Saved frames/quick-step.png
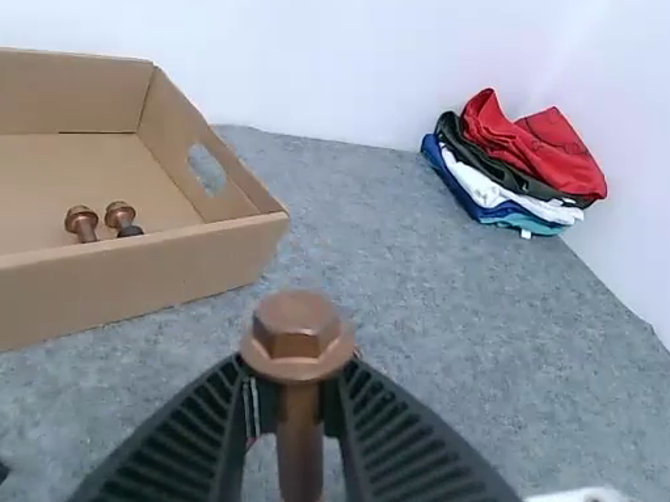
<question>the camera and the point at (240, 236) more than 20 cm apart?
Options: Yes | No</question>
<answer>Yes</answer>
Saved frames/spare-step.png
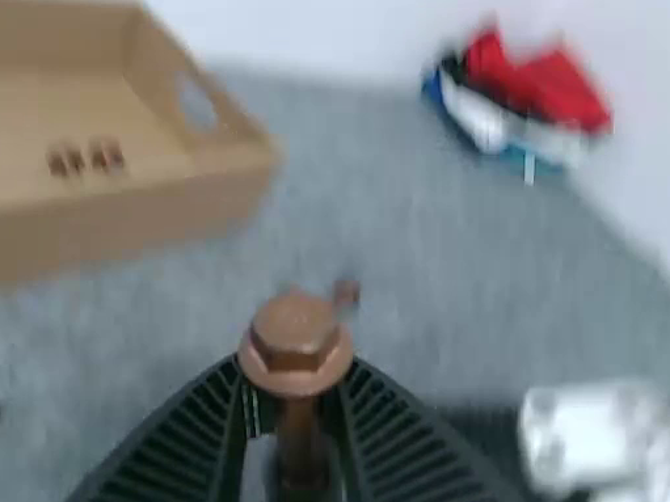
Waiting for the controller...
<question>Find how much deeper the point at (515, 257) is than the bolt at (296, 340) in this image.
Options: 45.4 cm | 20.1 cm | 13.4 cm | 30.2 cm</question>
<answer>45.4 cm</answer>
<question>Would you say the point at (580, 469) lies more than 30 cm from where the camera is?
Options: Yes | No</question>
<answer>No</answer>
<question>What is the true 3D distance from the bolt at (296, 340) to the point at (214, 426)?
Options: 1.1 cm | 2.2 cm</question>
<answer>2.2 cm</answer>
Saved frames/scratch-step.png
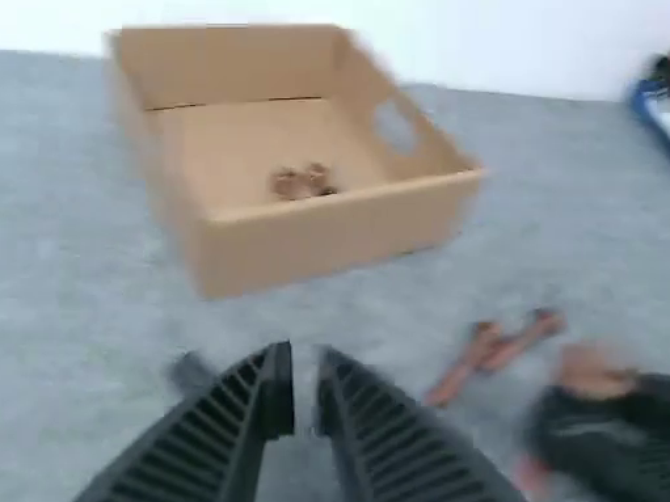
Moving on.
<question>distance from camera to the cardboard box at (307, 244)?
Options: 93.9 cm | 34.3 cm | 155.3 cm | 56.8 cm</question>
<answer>34.3 cm</answer>
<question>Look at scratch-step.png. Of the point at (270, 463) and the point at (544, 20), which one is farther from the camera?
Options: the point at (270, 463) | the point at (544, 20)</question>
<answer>the point at (544, 20)</answer>
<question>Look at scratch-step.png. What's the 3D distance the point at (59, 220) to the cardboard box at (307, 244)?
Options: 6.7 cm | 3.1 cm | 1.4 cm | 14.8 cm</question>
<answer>14.8 cm</answer>
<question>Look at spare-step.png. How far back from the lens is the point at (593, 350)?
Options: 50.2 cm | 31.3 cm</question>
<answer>50.2 cm</answer>
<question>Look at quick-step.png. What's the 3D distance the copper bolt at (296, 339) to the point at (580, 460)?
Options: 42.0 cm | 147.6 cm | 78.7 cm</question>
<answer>42.0 cm</answer>
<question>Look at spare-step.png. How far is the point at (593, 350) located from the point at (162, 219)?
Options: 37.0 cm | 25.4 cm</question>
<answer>37.0 cm</answer>
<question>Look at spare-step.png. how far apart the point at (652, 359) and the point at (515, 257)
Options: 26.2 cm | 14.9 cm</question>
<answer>14.9 cm</answer>
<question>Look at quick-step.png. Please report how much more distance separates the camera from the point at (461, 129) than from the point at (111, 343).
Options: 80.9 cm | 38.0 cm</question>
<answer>38.0 cm</answer>
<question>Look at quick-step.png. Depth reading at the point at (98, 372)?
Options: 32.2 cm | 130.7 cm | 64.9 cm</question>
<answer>32.2 cm</answer>
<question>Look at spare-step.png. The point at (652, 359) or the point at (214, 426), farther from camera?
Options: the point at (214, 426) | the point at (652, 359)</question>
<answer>the point at (652, 359)</answer>
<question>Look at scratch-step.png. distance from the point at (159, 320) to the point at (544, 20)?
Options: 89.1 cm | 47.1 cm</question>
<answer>47.1 cm</answer>
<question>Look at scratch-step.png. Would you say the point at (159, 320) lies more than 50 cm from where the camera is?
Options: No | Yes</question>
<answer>No</answer>
